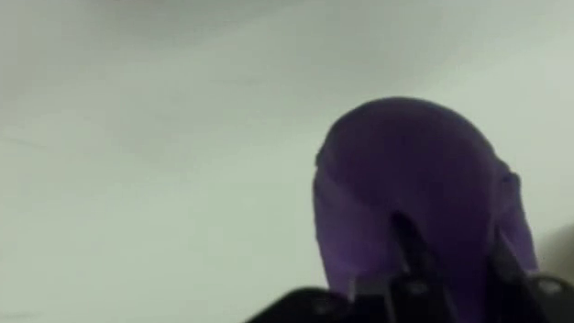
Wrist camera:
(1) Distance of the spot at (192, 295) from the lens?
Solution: Roughly 37.3 centimeters
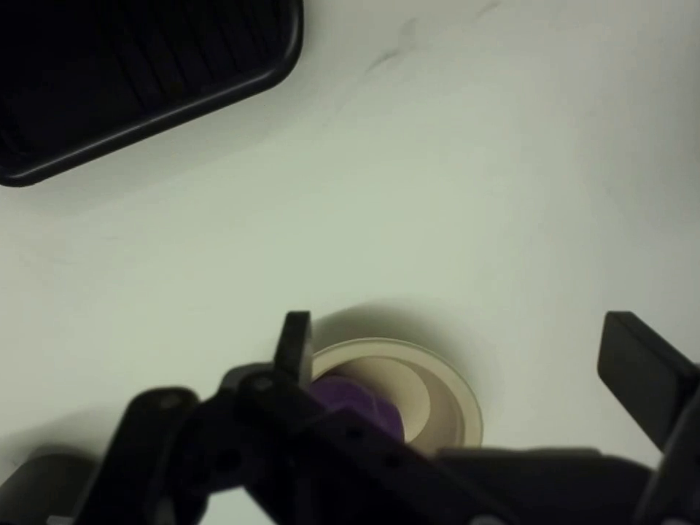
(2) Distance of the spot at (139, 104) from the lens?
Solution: Roughly 35.9 centimeters
